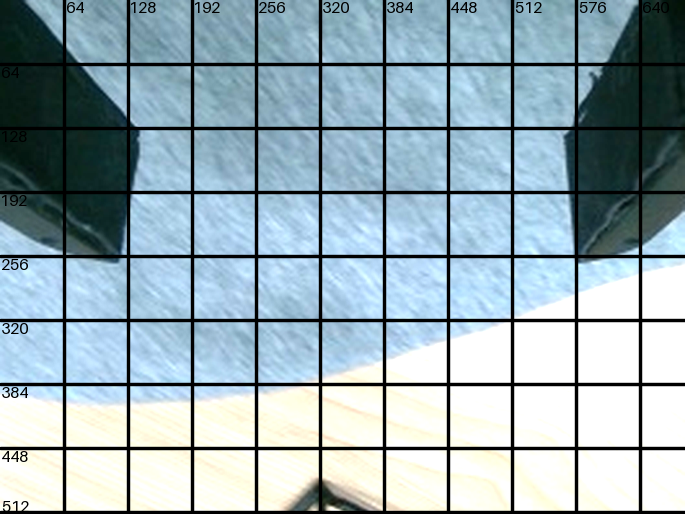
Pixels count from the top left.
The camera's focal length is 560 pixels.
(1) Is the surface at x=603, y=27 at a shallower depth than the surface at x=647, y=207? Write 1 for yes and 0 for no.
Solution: 0
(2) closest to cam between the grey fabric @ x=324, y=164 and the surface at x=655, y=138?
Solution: The surface at x=655, y=138.
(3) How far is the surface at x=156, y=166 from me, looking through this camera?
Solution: 13.5cm.
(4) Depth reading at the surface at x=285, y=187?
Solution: 13.4cm.
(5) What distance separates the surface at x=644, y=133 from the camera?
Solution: 6.7cm.
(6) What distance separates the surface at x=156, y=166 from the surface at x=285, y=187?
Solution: 3.0cm.
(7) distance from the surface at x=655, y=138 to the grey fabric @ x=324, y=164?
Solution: 7.9cm.
